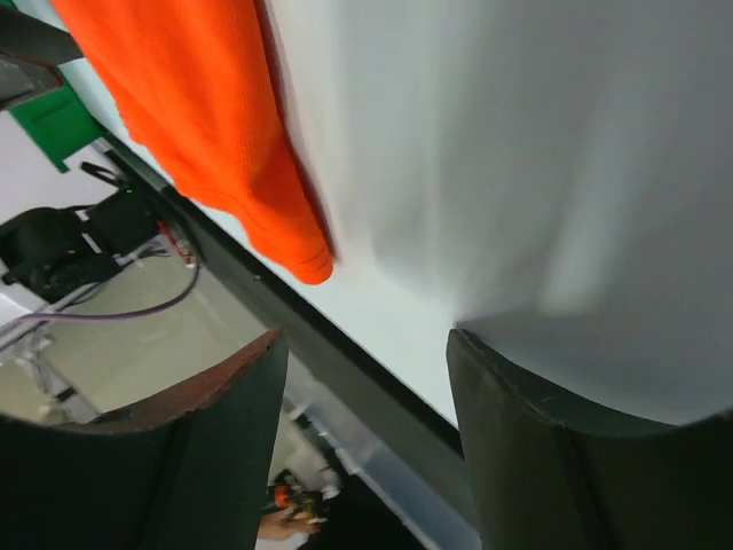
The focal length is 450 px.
I need the actual distance from the surface at [105, 130] to the surface at [450, 432], not the on-screen one. Answer in mm. Number only. -> 510
How far into the scene is the surface at [420, 85], counting from the camera (mm)? Number only. -> 93
Estimate the distance between the camera and the surface at [450, 432]. Answer in mm. Number only. -> 242
Estimate the distance that separates the surface at [420, 85] and the surface at [630, 52]. Answer in mm. Number only. -> 43
Check: the surface at [379, 210] nearer than 230 millimeters to camera? -> Yes.
dist the surface at [439, 70] to the surface at [379, 210] (mm)? Number only. -> 60
